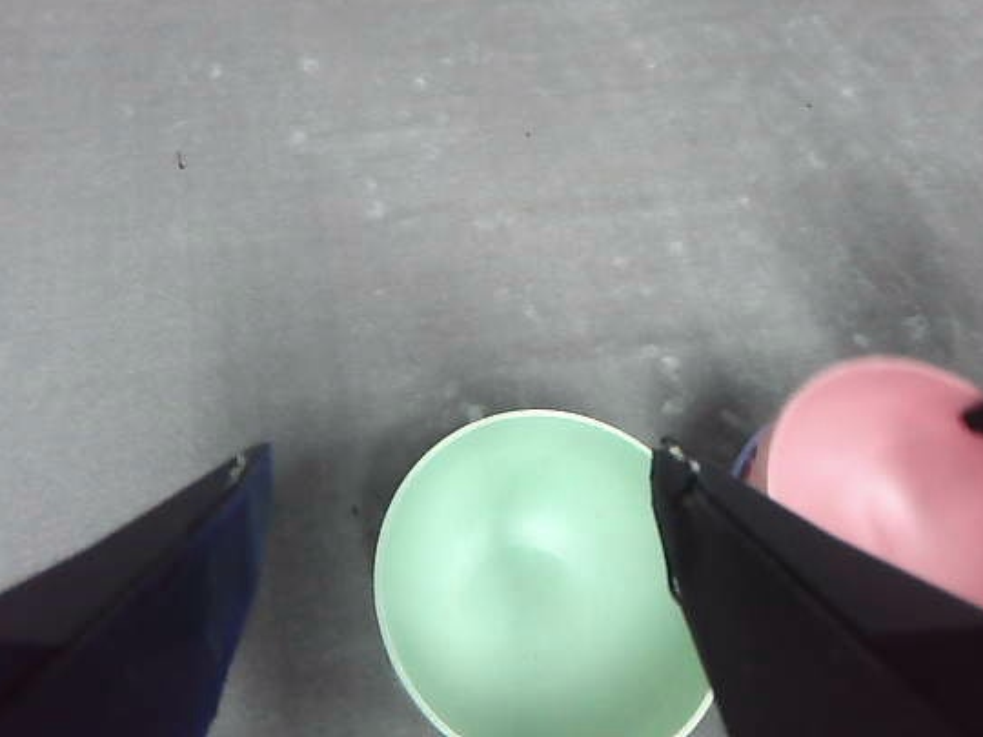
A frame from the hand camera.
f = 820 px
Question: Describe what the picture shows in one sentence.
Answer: Two dark gripper fingers reach over a scuffed grey surface, with a round pale green bowl-like container between them and a pink one partly out of view at the right.

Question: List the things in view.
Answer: Green bowl-like container, pink bowl-like container, two gripper fingers, grey surface

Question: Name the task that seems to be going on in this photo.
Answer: Picking up or moving round containers

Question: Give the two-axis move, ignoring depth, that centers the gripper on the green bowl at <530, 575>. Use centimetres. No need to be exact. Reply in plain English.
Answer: For the TCP to aim directly at the green bowl at <530, 575>, the required in-plane correction is 3 cm to the right and 20 cm down.

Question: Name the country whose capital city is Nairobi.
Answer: Nairobi is the capital city of Kenya.

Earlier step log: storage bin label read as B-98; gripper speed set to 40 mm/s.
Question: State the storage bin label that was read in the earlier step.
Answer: The storage bin label was read as B-98.

